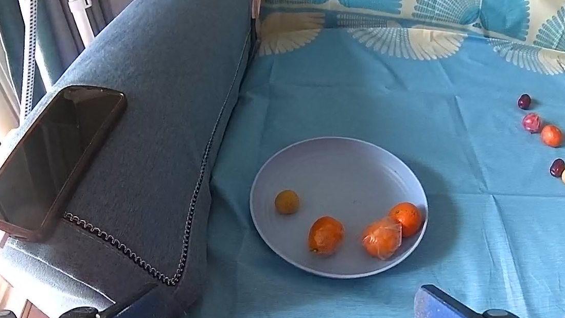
- Before I pick it up, is the wrapped orange at (381, 237) wider than 6cm? True or false?
- False.
- What distance separates the small yellowish fruit at (286, 202) from the camera?
- Approx. 42.9cm.
- In the actual world, the black phone at (51, 159) is how far from the small yellowish fruit at (286, 202)?
- Approx. 25.2cm.
- Which would the camera see as farther away: the blue sofa armrest at (160, 98) or the black phone at (51, 159)?
- The blue sofa armrest.
- Which one is closer up, the pale blue plate at (345, 171) or the wrapped orange at (381, 237)?
- The wrapped orange.
- dist the pale blue plate at (345, 171) to the wrapped orange at (381, 237)?
- Approx. 12.2cm.
